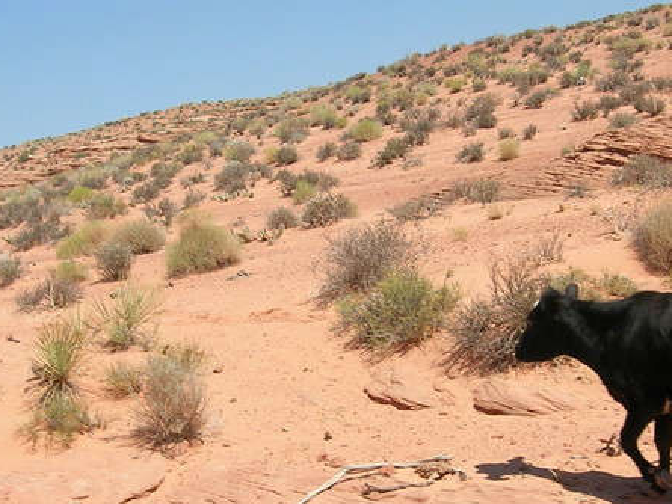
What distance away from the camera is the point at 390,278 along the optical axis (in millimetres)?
12356

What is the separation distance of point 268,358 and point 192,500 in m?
3.88

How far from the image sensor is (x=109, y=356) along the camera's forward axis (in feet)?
40.7

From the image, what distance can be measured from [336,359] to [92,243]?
11099mm

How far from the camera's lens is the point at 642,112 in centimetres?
2501

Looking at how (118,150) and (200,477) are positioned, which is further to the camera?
(118,150)

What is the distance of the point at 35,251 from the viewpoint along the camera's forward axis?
81.4ft

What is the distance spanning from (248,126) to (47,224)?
1797 centimetres

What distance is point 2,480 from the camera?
29.9 ft

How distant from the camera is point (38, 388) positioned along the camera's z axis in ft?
37.7

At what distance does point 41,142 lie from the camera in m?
65.2

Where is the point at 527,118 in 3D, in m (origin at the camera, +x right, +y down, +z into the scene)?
(5.70, -3.95, 29.52)

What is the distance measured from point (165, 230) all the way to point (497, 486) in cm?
1520

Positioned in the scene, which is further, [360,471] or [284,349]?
[284,349]

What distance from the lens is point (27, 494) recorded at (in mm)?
8853

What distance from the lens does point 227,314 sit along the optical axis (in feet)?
46.4

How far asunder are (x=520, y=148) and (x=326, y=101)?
22.1 meters

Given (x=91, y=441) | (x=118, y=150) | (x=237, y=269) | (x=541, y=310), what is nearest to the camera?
(x=541, y=310)

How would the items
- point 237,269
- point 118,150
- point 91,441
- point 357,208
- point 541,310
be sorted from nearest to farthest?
point 541,310, point 91,441, point 237,269, point 357,208, point 118,150

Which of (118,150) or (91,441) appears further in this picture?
(118,150)

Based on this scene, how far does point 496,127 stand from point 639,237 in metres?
16.9

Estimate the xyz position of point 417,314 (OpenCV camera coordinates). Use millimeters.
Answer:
(964, 750, 11642)

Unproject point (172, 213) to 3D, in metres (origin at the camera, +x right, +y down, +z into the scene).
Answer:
(-4.18, -0.97, 25.17)
